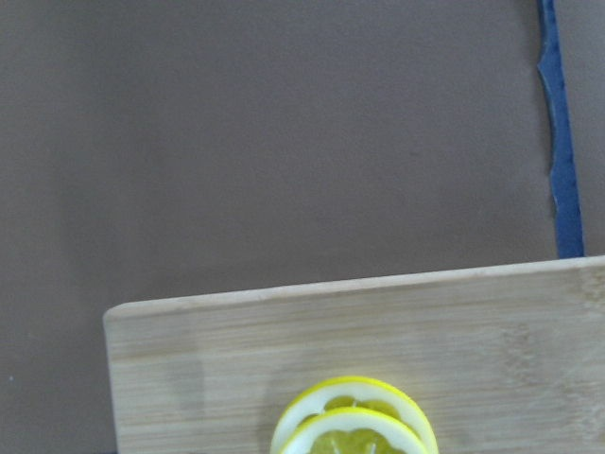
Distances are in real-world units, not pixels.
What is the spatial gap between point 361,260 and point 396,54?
85 millimetres

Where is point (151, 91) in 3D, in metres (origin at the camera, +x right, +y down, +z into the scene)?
(-0.065, -0.057, 0.186)

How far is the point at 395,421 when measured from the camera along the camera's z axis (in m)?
0.14

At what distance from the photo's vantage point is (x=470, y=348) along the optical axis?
0.16m

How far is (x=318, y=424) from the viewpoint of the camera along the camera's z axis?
144 millimetres

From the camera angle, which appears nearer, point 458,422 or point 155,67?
point 458,422

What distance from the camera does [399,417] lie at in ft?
0.48

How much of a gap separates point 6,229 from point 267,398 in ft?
0.45

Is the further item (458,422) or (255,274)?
(255,274)

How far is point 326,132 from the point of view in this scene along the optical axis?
0.592 ft

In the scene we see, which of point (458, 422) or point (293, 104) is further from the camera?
point (293, 104)

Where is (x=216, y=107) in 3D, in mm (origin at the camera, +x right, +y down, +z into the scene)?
(-37, -50, 184)

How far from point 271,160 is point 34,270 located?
0.378 feet

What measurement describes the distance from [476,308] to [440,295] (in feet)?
0.04

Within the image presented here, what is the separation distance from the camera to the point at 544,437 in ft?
0.52

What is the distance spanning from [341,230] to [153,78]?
0.337 ft

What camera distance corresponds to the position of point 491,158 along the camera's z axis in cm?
17.5

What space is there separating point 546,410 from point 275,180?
135mm

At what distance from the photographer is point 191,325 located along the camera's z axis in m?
0.17

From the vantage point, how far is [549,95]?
173 millimetres

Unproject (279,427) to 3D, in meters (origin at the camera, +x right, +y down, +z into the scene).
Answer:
(-0.008, 0.071, 0.152)
